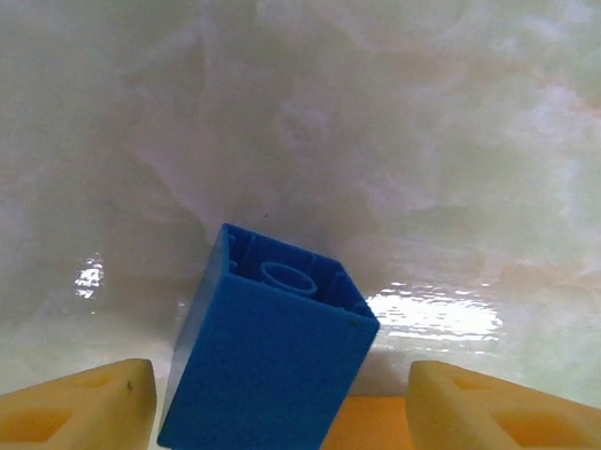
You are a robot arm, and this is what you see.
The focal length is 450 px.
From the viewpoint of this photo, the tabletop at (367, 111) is 4.1 in away.
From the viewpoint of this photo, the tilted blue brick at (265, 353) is 3.3 in away.
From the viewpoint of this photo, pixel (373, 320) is 3.4 in away.
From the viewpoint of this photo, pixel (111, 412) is 2.8 in away.
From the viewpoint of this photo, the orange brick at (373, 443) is 4.4 in away.
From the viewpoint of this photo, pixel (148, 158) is 3.9 in away.
